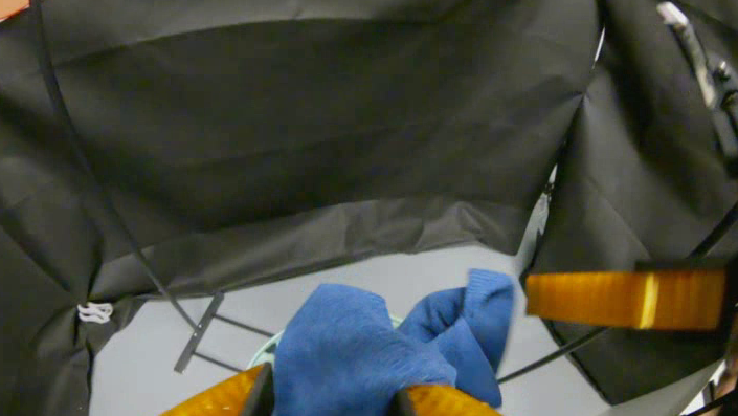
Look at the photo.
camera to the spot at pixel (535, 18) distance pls 0.539 metres
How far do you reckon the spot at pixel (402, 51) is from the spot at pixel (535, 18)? 0.318 metres
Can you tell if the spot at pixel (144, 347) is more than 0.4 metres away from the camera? Yes
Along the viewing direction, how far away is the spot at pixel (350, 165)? 0.790 metres
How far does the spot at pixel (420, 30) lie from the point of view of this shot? 0.568 metres
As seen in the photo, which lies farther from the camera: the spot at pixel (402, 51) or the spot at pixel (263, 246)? The spot at pixel (263, 246)
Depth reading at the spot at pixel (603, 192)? 0.685 metres
